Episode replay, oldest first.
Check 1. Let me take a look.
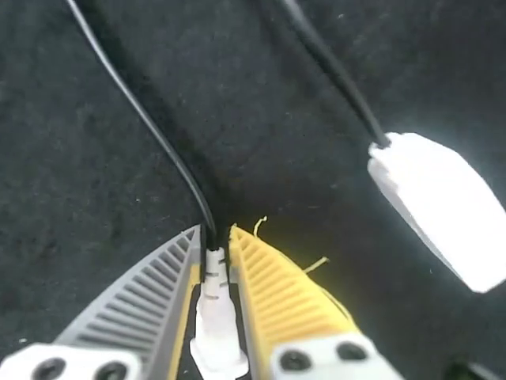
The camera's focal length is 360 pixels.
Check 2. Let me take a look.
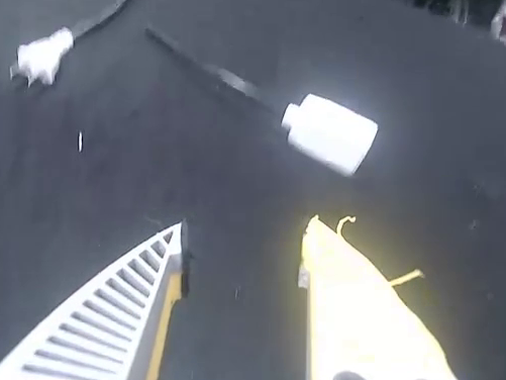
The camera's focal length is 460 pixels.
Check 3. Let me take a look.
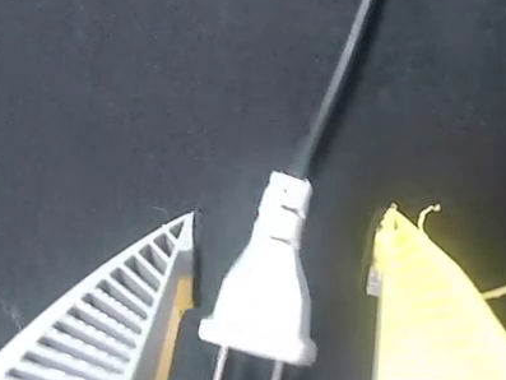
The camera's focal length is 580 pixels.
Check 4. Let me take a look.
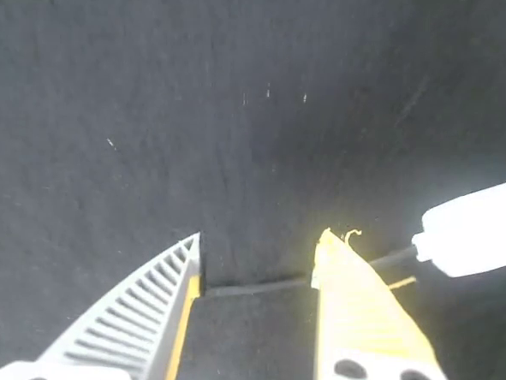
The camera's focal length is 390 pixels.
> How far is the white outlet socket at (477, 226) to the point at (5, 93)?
8.3 inches
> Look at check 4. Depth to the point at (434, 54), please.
6.7 inches
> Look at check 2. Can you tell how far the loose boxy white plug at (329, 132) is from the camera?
11.0 inches
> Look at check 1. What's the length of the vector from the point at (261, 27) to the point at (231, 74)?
0.6 inches
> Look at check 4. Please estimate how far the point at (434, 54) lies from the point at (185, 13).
4.2 inches
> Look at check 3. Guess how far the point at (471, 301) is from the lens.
3.8 inches
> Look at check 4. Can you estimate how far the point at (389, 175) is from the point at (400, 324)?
4.1 inches
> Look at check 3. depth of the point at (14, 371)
3.4 inches
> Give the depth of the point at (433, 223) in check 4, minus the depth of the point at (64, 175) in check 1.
2.6 inches
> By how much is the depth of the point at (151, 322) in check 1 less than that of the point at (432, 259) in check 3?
0.9 inches
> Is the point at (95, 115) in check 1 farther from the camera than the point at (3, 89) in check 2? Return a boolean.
false
